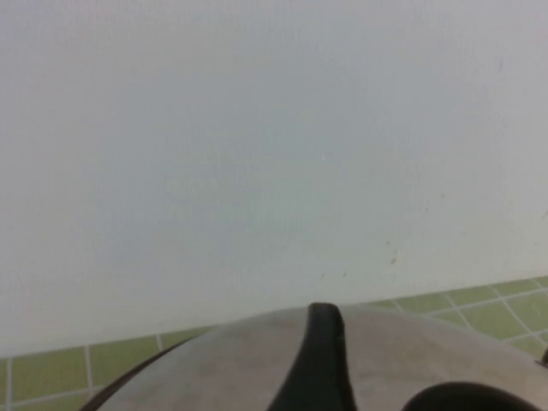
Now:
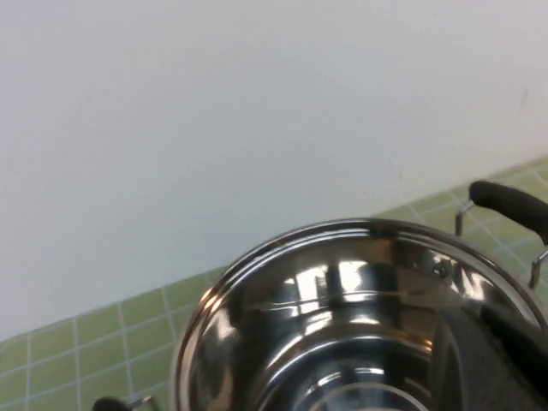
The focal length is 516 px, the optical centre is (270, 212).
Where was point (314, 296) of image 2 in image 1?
out of view
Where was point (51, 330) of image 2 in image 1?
out of view
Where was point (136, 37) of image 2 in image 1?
out of view
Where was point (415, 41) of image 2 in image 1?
[441, 87]
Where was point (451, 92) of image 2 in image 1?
[460, 167]
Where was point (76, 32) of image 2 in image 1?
out of view
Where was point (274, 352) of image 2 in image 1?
out of view
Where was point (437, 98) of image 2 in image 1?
[443, 170]
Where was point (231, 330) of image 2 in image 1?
out of view
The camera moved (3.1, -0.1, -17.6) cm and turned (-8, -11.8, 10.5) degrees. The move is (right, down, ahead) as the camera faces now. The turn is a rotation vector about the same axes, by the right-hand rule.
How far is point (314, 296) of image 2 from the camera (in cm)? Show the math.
Same point in image 1: out of view, so can't triangulate
Estimated depth ≈ 43.5 cm
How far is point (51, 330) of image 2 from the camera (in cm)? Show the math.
Same point in image 1: out of view, so can't triangulate
Estimated depth ≈ 58.6 cm
